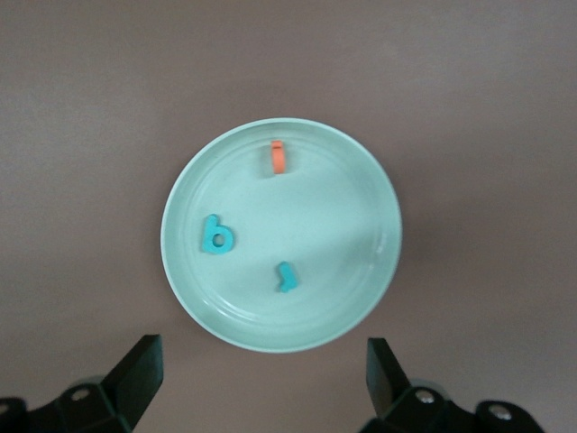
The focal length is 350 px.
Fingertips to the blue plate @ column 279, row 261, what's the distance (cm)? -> 14.9 cm
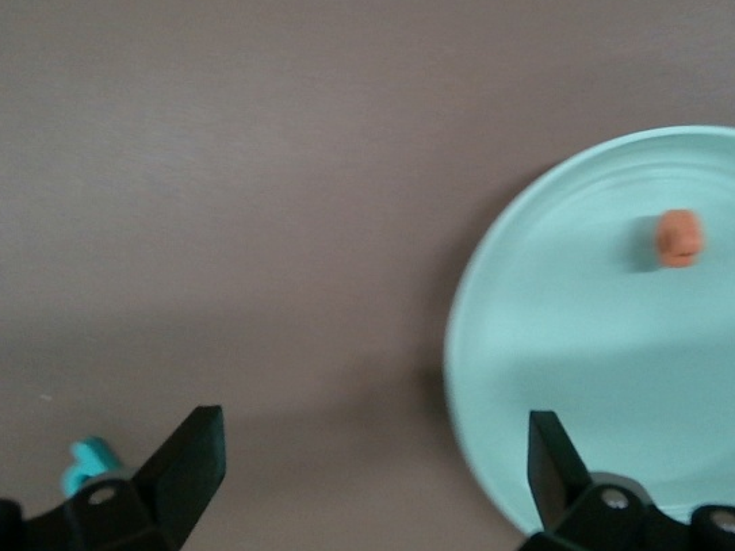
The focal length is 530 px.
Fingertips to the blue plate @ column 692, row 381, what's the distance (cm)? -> 15.9 cm
